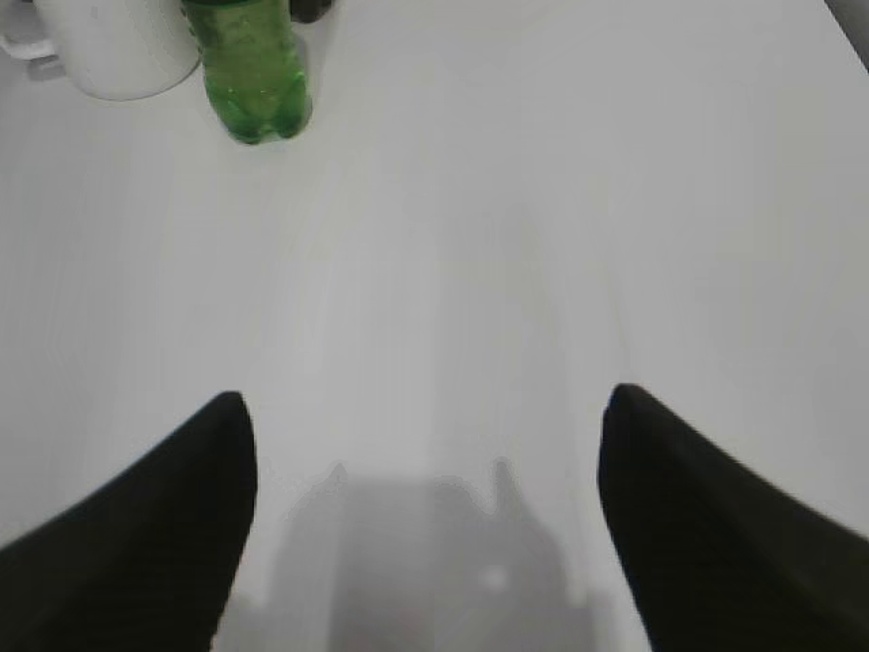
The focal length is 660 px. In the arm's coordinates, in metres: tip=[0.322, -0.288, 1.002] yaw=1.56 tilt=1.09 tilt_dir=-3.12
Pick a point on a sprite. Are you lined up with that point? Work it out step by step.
Sprite: pixel (251, 68)
Spot straight below the gripper: (447, 637)
Gap right in the image ≈ -0.098 m
Gap up in the image ≈ 0.271 m
Image right, in the arm's axes = (cos(yaw), sin(yaw)) = (cos(1.56), sin(1.56)) = (0.011, 1.000)
Image up, in the arm's axes = (-sin(yaw), cos(yaw)) = (-1.000, 0.011)
Move = gap right · image right + gap up · image up = -0.098 · (0.011, 1.000) + 0.271 · (-1.000, 0.011) = (-0.272, -0.095) m
Goal = tip + move = (0.322, -0.288) + (-0.272, -0.095) = (0.050, -0.383) m
Length of the move = √((-0.272)² + (-0.095)²) = 0.288 m
Lined up (within 0.02 m)? 0.288 ≥ 0.02, so no
